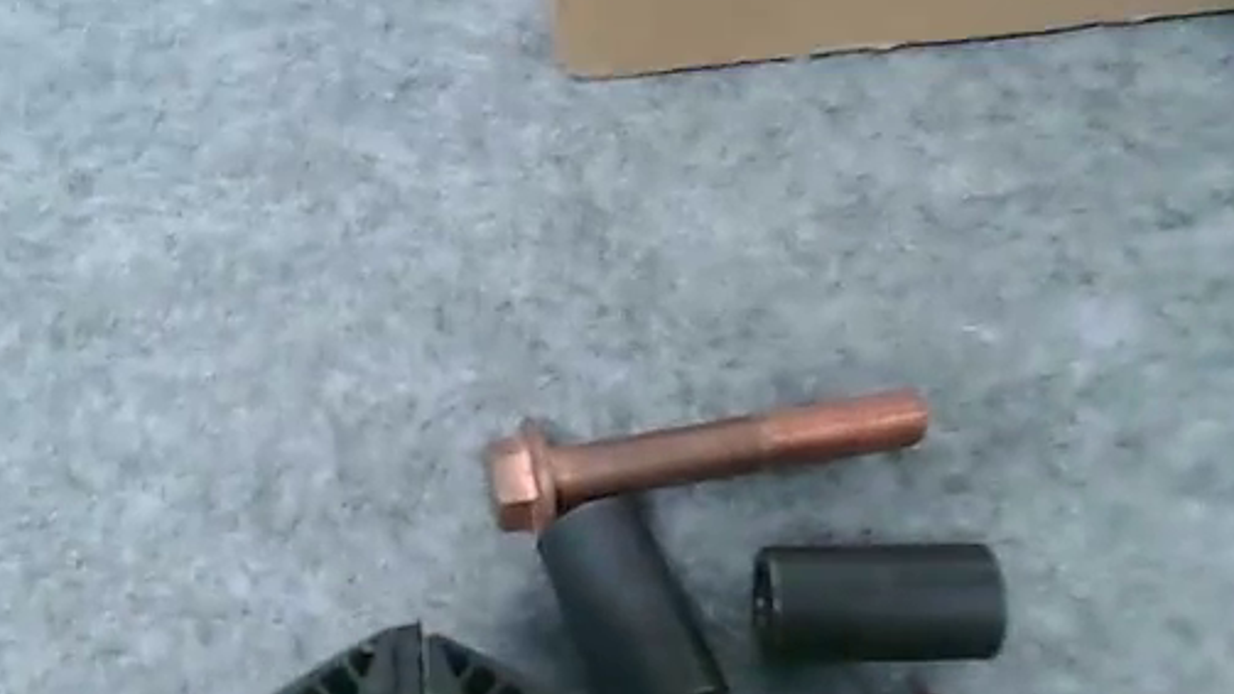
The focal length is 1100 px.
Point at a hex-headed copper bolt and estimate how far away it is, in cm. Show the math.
Location: (540, 476)
Opposite edges: (488, 485), (907, 390)
Apparent span = sqrt((907 - 488)^2 + (485 - 390)^2) = 430 px
Real span: about 7.4 cm
Depth = focal length * real span / apparent span = 1100 * 7.4 / 430 = 18.9 cm
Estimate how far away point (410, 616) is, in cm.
18.4
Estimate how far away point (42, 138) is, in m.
0.238
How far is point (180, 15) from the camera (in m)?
0.253
